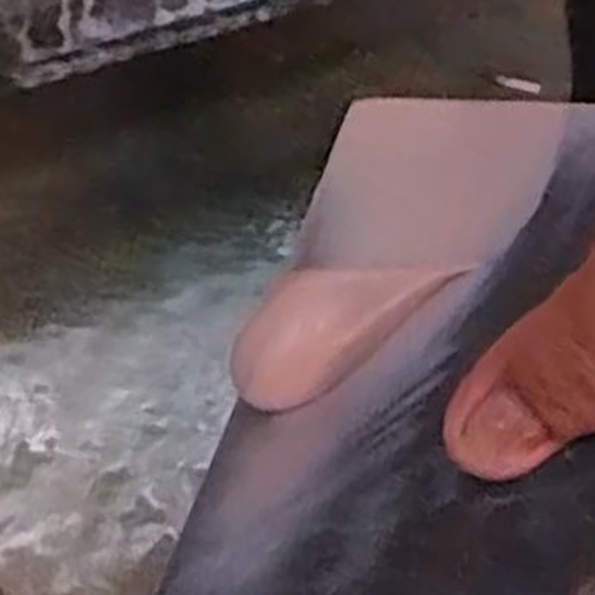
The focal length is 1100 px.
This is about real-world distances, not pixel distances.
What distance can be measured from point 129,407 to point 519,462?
1.981 ft

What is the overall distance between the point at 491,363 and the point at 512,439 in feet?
0.044

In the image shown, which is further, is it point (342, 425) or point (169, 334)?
point (169, 334)

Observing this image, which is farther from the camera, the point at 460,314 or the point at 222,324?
the point at 222,324

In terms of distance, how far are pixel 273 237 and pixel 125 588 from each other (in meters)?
0.336

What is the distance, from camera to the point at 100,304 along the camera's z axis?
86.2 cm

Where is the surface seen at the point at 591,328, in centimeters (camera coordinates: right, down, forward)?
(4.5, 0.5, 16.5)

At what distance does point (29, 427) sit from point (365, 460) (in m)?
0.582

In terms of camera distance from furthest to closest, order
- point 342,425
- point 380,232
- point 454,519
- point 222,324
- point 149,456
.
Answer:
point 222,324, point 149,456, point 380,232, point 342,425, point 454,519

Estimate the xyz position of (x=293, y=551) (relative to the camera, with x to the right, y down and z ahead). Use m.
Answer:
(-0.001, 0.047, 0.203)

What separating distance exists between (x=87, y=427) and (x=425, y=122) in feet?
1.817

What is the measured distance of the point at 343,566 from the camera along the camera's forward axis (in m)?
0.198

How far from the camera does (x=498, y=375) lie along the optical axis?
18.2 cm

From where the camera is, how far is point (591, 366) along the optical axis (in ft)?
0.553

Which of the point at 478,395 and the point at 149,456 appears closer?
the point at 478,395

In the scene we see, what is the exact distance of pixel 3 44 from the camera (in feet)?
1.936

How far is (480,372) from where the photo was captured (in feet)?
0.612

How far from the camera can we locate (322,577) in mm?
199

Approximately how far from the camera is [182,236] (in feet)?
3.046

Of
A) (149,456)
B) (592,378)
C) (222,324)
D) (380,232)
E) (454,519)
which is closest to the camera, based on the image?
(592,378)

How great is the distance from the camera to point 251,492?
21.6cm

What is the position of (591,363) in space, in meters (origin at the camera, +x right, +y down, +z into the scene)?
(0.046, 0.010, 0.168)

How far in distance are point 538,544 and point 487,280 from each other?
5.7 cm
